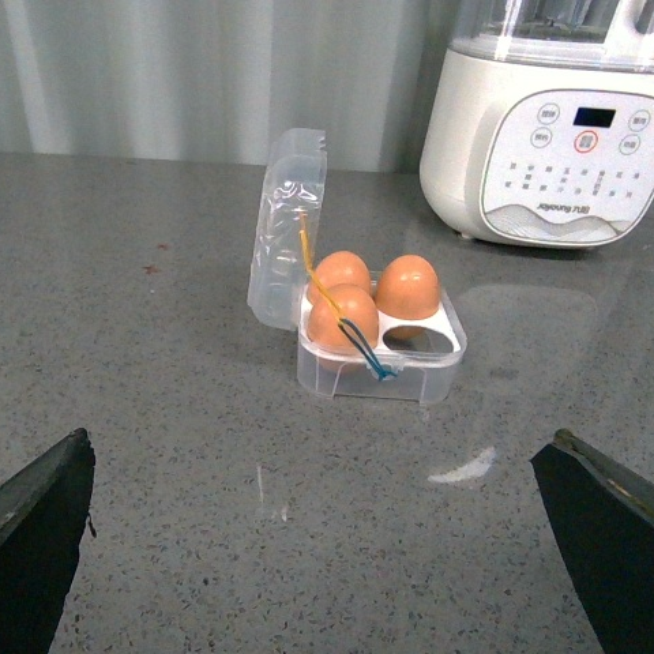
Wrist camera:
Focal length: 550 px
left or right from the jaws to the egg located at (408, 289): right
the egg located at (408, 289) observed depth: 341 mm
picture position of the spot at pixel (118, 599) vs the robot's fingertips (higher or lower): lower
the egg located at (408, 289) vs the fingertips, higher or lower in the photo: higher
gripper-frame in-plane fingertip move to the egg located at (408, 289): right by 81 mm and down by 76 mm
